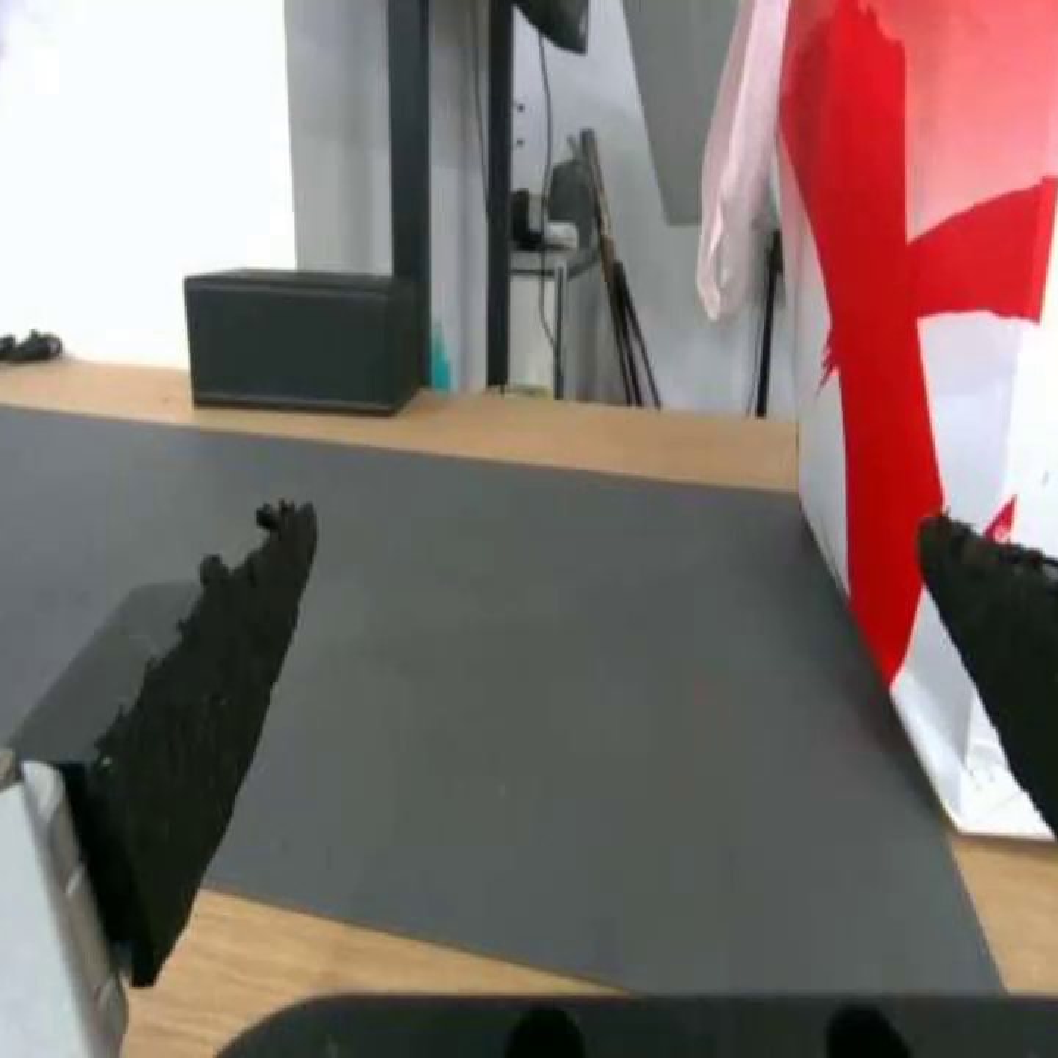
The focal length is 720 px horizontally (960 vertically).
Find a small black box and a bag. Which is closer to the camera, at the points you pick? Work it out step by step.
Small black box: at (281, 340), depth ≈ 67.6 cm
Bag: at (1020, 181), depth ≈ 20.6 cm
Depths: 20.6 < 67.6
Closer: bag
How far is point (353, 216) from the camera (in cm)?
92.3
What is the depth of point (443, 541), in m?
0.453
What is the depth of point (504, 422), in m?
0.702
